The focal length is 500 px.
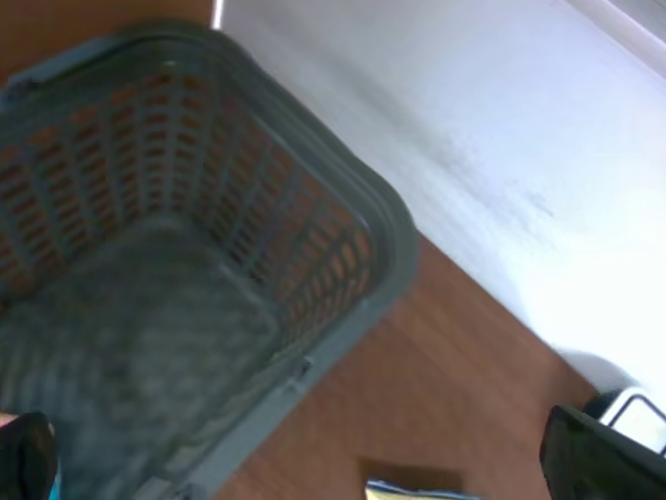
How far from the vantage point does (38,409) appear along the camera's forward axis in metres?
0.47

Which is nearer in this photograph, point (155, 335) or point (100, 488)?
point (100, 488)

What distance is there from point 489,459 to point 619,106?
43.3cm

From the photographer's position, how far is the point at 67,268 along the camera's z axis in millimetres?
526

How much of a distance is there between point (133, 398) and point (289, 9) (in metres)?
0.53

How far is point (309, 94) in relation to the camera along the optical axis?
74.1 centimetres

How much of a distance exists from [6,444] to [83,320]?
19.41 inches

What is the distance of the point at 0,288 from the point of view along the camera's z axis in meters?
0.46

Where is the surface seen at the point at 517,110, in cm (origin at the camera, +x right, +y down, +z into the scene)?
(20.2, -15.4, 56.4)

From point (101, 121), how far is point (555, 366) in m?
0.67

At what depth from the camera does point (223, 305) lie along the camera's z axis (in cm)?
57.5

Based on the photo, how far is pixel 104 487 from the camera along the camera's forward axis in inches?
17.88

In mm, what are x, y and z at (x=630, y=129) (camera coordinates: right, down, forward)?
(291, -118, 504)

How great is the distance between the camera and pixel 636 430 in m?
0.63

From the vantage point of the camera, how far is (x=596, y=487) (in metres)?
0.08

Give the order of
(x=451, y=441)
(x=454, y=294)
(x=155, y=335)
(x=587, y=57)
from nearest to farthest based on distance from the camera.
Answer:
(x=587, y=57), (x=155, y=335), (x=451, y=441), (x=454, y=294)

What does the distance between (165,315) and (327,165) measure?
0.27 metres

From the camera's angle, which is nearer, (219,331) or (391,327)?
(219,331)

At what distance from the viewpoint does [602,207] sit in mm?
571

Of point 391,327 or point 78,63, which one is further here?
point 391,327

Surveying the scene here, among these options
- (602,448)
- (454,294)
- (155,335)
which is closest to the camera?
(602,448)

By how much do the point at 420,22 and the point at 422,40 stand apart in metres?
0.02

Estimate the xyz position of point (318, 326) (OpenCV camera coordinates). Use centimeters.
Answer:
(-1.3, 6.4, 41.2)
